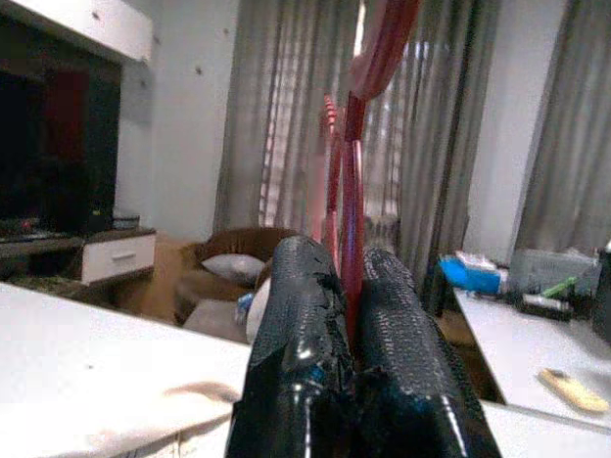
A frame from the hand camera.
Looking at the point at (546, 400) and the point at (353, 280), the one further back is the point at (546, 400).
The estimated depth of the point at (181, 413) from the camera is 32.7 centimeters.
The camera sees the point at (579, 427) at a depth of 61.7 centimeters.
